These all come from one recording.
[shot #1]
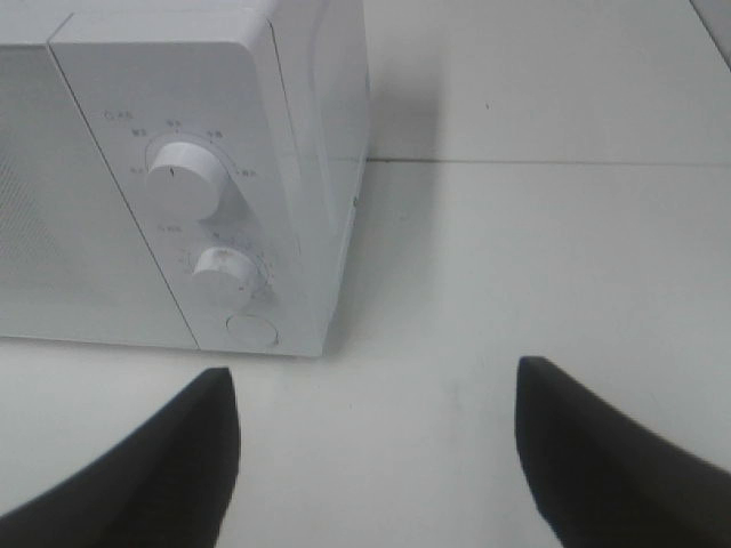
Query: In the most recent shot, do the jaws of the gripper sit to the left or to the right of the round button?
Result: Right
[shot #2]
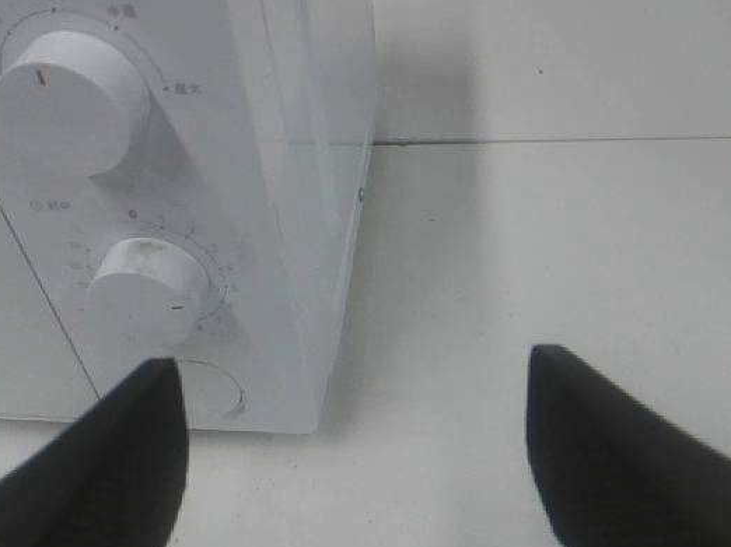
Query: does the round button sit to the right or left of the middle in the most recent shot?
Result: Left
